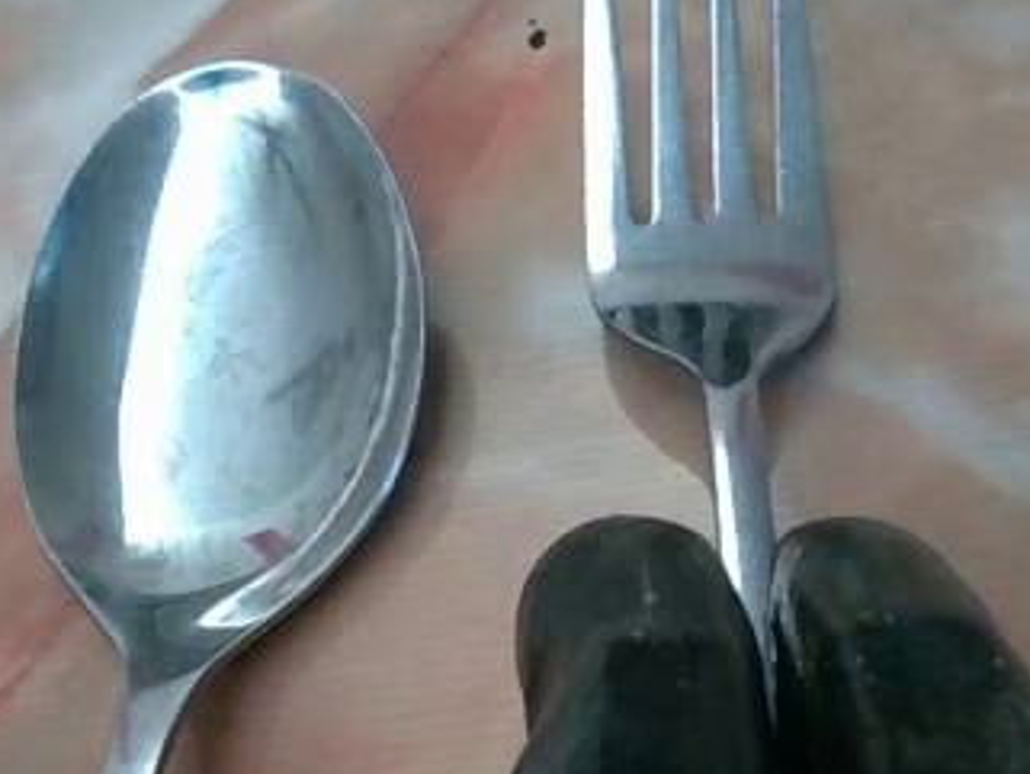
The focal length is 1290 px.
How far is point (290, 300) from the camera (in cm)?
12.9
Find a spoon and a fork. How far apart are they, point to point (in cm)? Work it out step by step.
Spoon: pixel (219, 361), depth: about 12.6 cm
Fork: pixel (723, 293), depth: about 12.4 cm
Gap across the image: about 5.0 cm
Depth gap = 12.6 - 12.4 = 0.2 cm
Straight-line distance = sqrt(gap across the image^2 + depth gap^2) = sqrt(5.0^2 + 0.2^2) = 5.0 cm
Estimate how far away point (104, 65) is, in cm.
15.6
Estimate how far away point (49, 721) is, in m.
0.115
